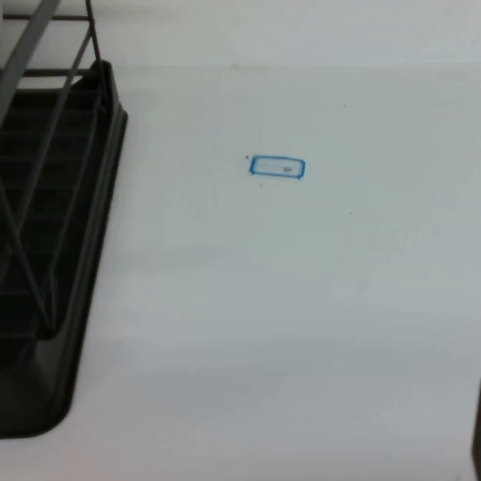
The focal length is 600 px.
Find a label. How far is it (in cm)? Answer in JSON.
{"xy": [276, 167], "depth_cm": 41.7}
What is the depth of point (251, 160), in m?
0.422
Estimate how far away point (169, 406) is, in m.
0.277
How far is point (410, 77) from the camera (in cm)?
51.3
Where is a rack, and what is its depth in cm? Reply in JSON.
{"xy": [33, 241], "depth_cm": 32.6}
